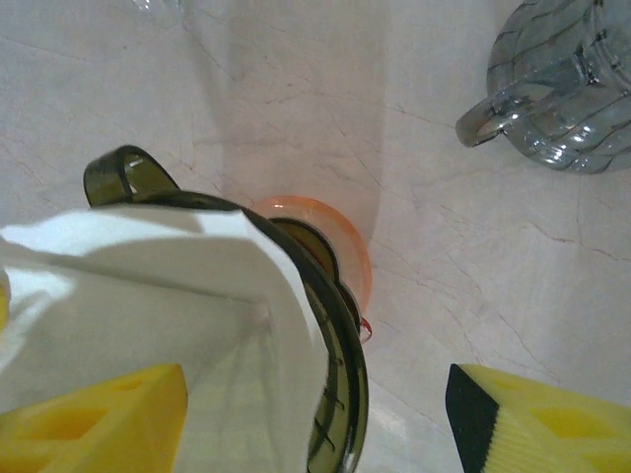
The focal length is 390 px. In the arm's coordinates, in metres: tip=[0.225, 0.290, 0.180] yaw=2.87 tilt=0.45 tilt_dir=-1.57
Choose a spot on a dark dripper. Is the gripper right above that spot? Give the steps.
Dark dripper: pixel (340, 345)
Going straight down, the gripper lands at: (319, 376)
Error right in the picture ≈ 0.005 m
Error up in the picture ≈ 0.008 m
Picture right, in the arm's axes = (cos(yaw), sin(yaw)) = (cos(2.87), sin(2.87)) = (-0.963, 0.268)
Picture up, in the arm's axes = (-sin(yaw), cos(yaw)) = (-0.268, -0.963)
Move = error right × picture right + error up × picture up = 0.005 × (-0.963, 0.268) + 0.008 × (-0.268, -0.963) = (-0.007, -0.006) m
Target = tip + move = (0.225, 0.290) + (-0.007, -0.006) = (0.218, 0.284) m
Distance to move = √((-0.007)² + (-0.006)²) = 0.009 m
Lined up (within 0.02 m)? 0.009 < 0.02, so yes
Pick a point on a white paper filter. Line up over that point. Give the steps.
White paper filter: pixel (147, 285)
Going straight down, the gripper lands at: (319, 376)
Error right in the picture ≈ -0.058 m
Error up in the picture ≈ 0.019 m
Picture right, in the arm's axes = (cos(yaw), sin(yaw)) = (cos(2.87), sin(2.87)) = (-0.963, 0.268)
Picture up, in the arm's axes = (-sin(yaw), cos(yaw)) = (-0.268, -0.963)
Move = error right × picture right + error up × picture up = -0.058 × (-0.963, 0.268) + 0.019 × (-0.268, -0.963) = (0.051, -0.034) m
Target = tip + move = (0.225, 0.290) + (0.051, -0.034) = (0.276, 0.256) m
Distance to move = √(0.051² + (-0.034)²) = 0.061 m
Lined up before the move (within 0.02 m)? 0.061 ≥ 0.02, so no
